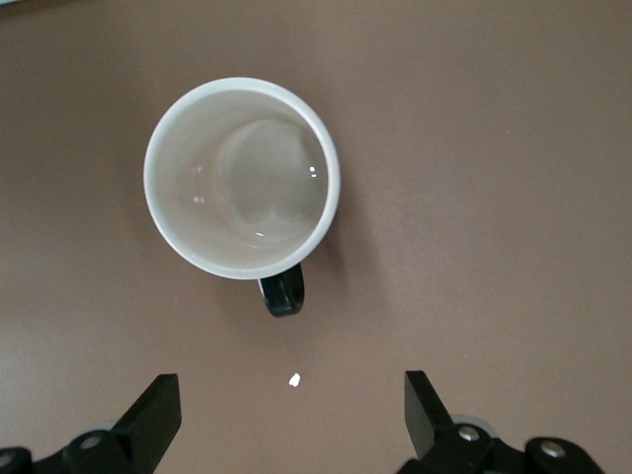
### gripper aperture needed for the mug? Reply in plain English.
The width across the mug works out to 105 mm.

